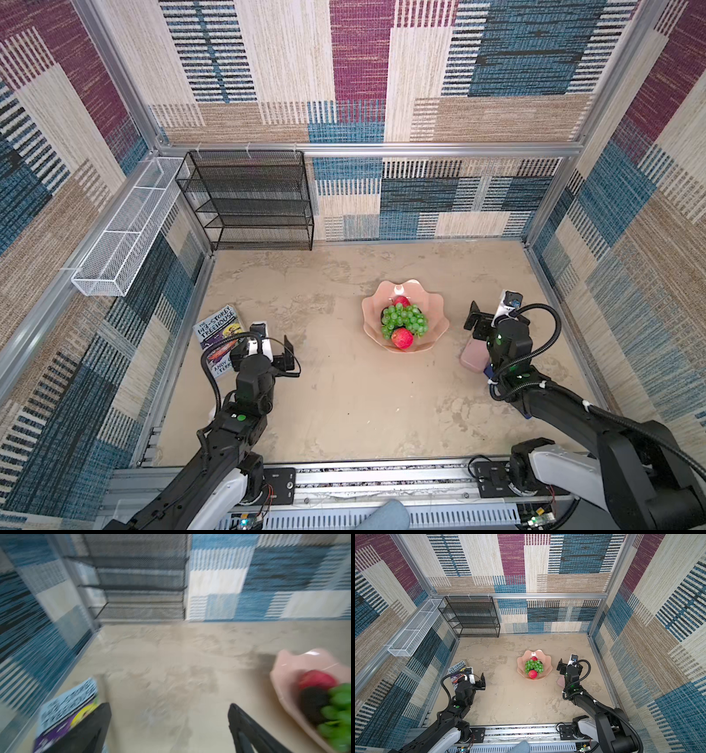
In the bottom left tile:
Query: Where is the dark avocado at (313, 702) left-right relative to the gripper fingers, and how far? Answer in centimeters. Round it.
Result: Something like 27 centimeters right.
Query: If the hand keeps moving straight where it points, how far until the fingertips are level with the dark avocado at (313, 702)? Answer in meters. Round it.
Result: Close to 0.09 meters.
